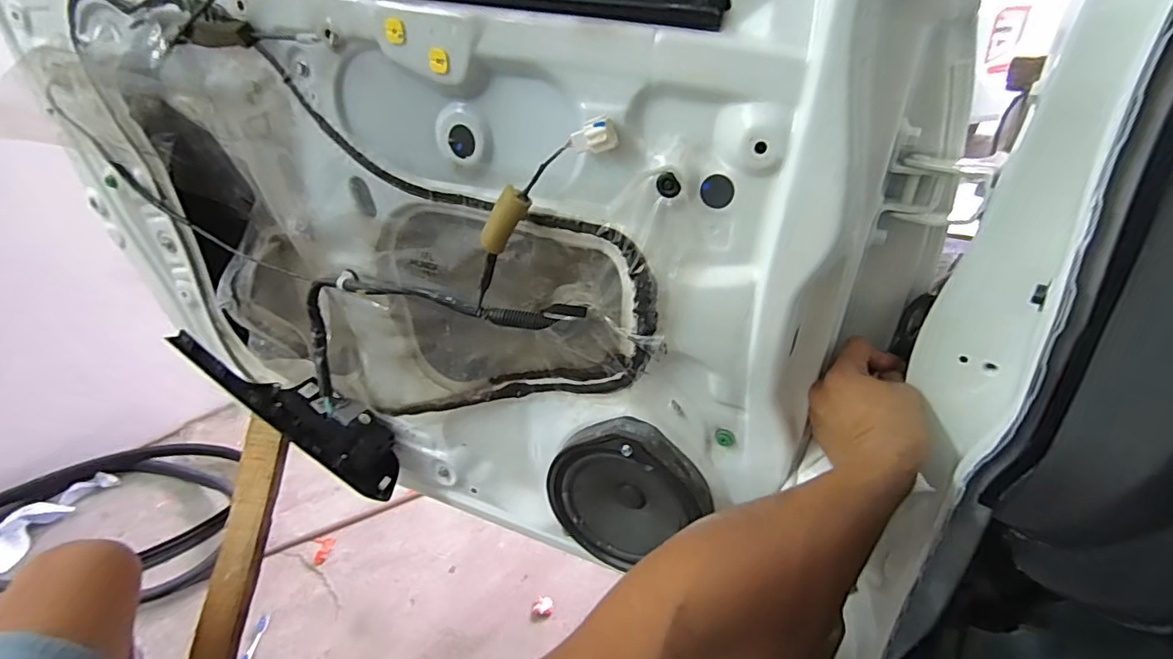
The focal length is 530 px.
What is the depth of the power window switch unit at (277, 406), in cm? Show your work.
Endpoints: (180, 330), (393, 490)
Physical size ≈ 32.7 cm
Size in the image = √((393 - 180)² + (490 - 330)²) = 266 px
Distance from the camera = focal length · physical size / size in the image = 530 · 32.7 / 266 = 65.2 cm
